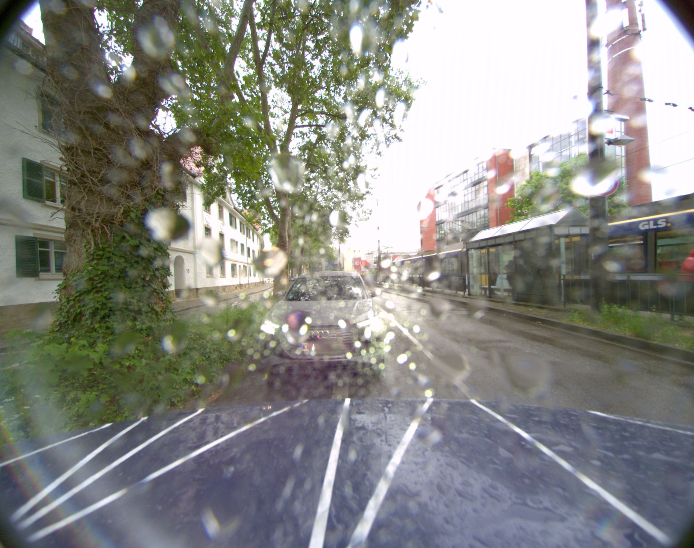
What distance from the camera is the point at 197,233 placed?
66.9 ft

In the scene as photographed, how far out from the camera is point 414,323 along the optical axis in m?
7.85

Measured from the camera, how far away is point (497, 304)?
383 inches

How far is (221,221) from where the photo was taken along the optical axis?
25342 millimetres

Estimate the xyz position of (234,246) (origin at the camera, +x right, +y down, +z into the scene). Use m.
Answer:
(-14.11, -3.79, 30.12)

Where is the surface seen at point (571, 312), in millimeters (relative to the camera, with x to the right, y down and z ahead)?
(6605, 1056, 7210)

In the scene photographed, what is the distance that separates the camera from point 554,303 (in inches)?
300

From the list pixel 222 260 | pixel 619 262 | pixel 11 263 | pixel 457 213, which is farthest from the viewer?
pixel 457 213

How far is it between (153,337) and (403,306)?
9906 mm

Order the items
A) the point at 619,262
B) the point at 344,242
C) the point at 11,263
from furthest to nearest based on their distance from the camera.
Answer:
the point at 344,242 → the point at 619,262 → the point at 11,263

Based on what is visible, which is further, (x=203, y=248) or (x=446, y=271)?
(x=203, y=248)

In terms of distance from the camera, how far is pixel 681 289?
199 inches

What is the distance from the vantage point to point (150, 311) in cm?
331

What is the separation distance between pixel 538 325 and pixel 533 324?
0.15 m

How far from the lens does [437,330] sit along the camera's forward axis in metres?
6.92

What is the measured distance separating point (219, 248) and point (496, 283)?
24.1 meters

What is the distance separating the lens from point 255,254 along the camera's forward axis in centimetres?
4223

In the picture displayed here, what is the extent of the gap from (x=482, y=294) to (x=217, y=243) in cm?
2345

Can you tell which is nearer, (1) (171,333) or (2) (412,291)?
(1) (171,333)

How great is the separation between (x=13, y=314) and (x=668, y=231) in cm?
2119

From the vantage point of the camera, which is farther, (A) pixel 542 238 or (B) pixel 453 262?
(B) pixel 453 262

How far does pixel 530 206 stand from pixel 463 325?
2604 cm

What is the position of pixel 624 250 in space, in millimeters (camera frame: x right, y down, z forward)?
(8996, -870, 7949)
